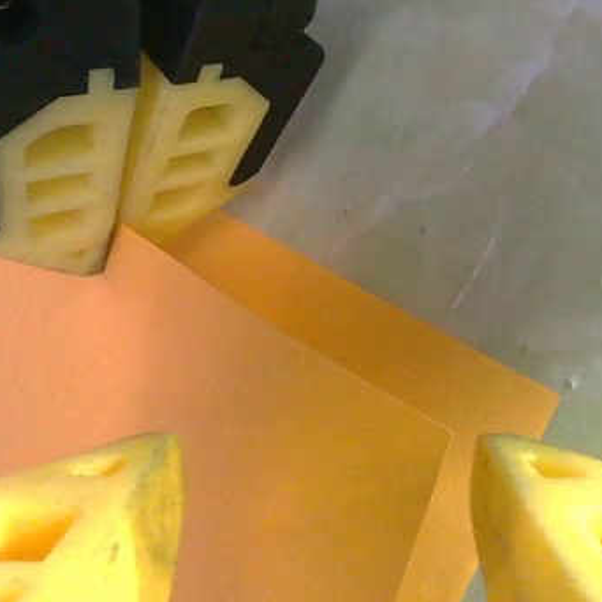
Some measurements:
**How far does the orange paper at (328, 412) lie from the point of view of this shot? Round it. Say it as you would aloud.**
twelve centimetres

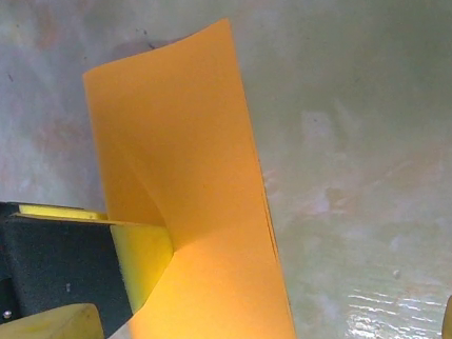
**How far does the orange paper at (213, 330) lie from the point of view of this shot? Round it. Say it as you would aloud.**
twenty centimetres

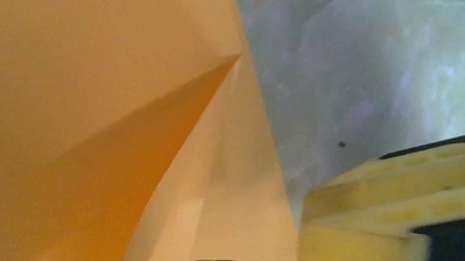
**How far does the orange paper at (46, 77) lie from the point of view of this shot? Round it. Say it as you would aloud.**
eleven centimetres

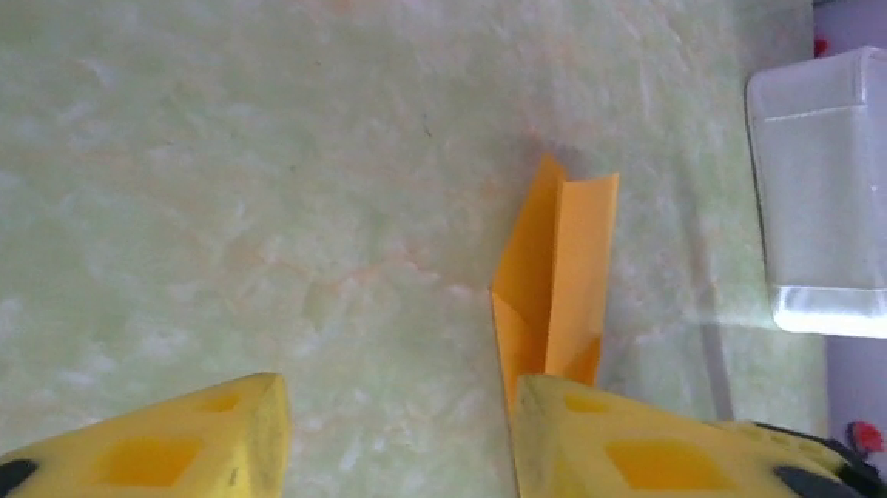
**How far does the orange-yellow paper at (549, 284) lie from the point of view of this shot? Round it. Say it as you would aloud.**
thirty-four centimetres

